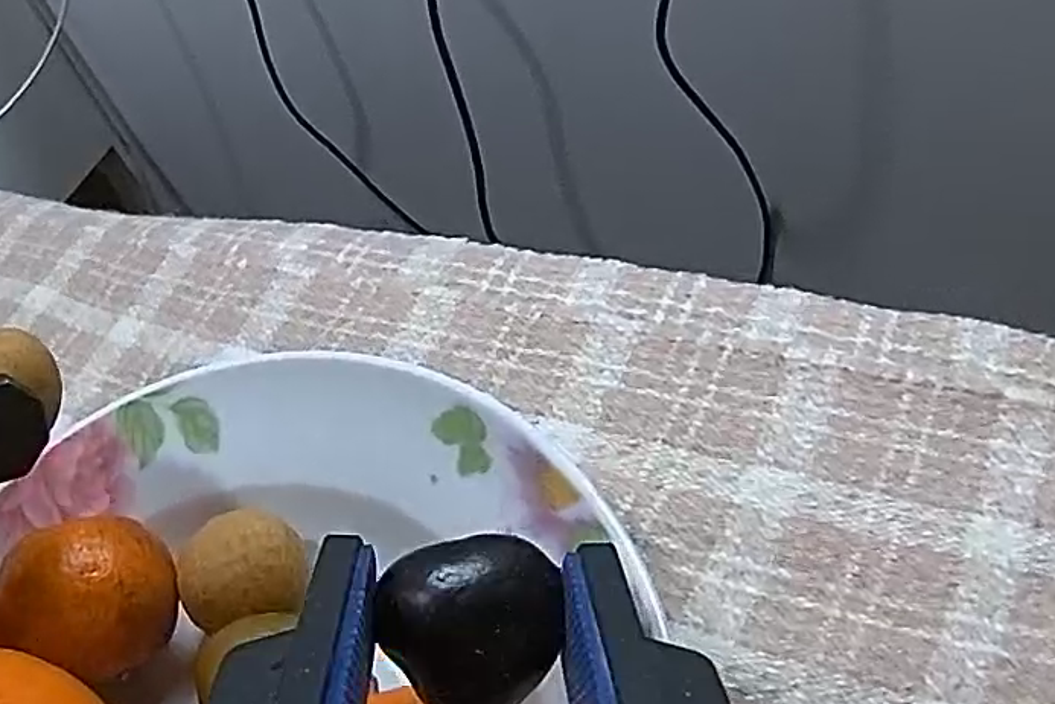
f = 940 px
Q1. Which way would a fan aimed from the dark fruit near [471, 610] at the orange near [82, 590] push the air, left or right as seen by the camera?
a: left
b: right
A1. a

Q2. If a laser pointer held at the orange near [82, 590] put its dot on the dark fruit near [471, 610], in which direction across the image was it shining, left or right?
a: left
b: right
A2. b

